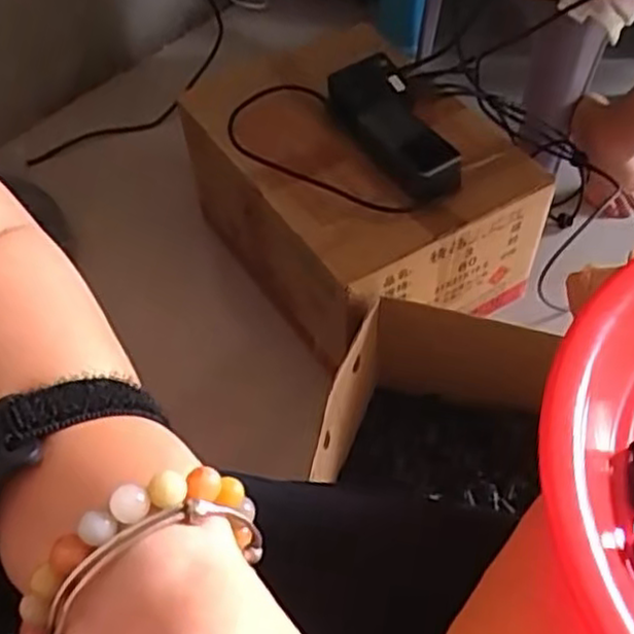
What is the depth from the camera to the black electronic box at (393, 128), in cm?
84.6
